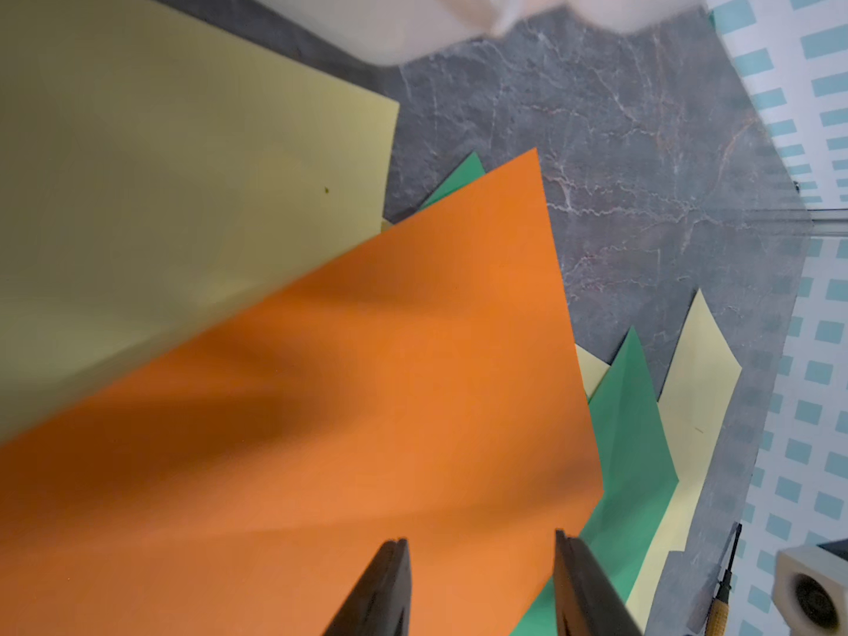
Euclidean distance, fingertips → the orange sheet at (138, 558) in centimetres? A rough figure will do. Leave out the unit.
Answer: 8
